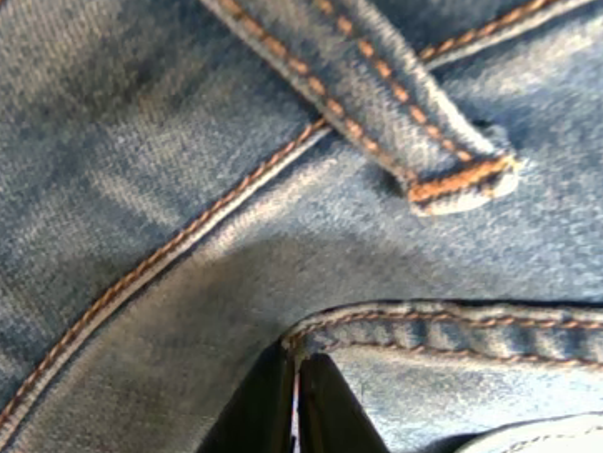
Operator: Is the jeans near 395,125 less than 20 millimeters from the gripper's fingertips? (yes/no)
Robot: No.
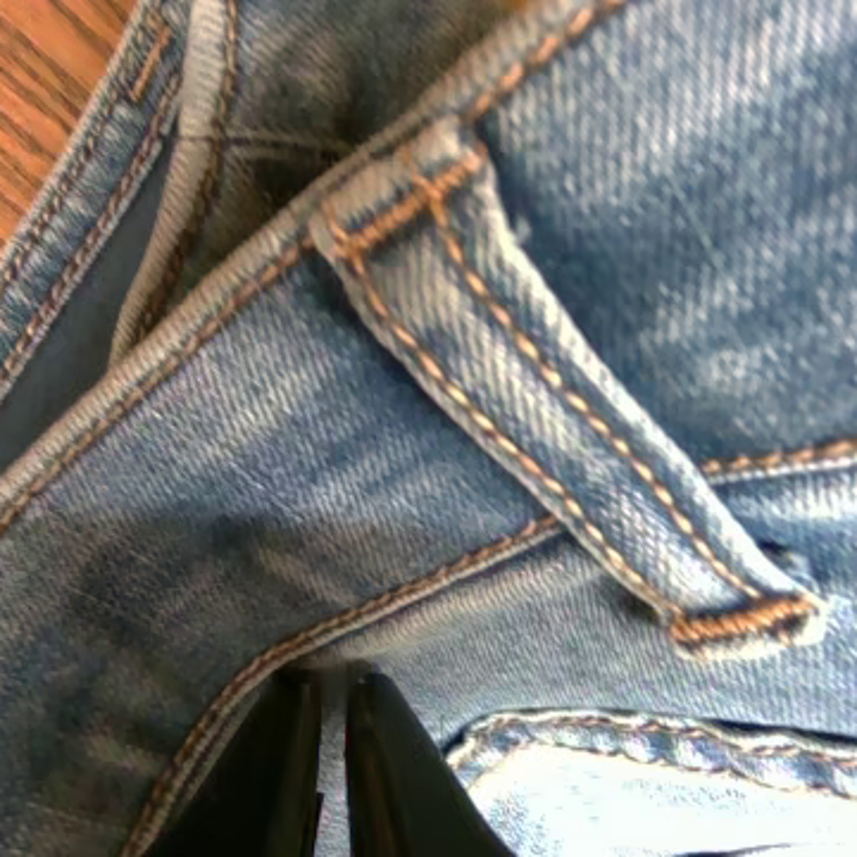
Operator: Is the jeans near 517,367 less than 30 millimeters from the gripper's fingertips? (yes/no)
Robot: No.
